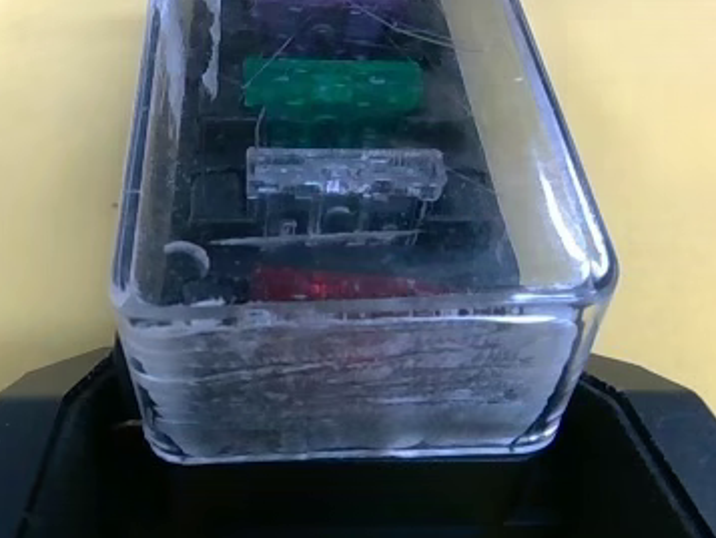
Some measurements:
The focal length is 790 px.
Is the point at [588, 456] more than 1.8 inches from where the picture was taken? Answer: yes
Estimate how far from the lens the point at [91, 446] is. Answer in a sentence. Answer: It's roughly 2.9 inches from the lens.
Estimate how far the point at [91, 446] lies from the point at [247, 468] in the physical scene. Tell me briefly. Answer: Around 0.6 inches.
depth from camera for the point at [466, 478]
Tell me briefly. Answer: Depth: 3.0 inches.
